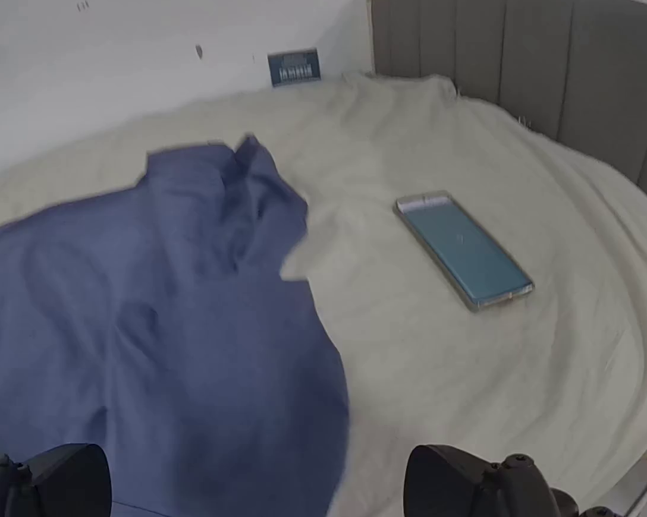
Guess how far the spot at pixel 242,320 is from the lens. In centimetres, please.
about 24.9 cm
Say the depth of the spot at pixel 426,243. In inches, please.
about 13.0 in
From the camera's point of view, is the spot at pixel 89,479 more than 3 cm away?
yep
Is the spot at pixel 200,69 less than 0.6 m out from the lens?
nope
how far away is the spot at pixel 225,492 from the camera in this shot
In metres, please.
about 0.154 m
